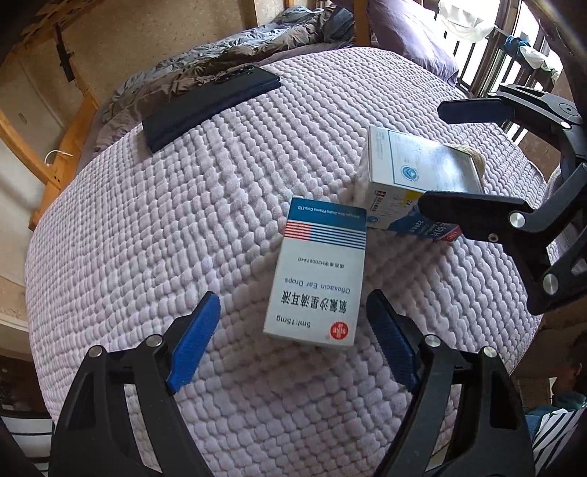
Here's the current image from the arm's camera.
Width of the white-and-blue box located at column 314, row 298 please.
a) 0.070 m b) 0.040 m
b
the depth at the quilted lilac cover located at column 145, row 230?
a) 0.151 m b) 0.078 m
a
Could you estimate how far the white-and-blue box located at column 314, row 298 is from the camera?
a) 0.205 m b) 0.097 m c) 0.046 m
b
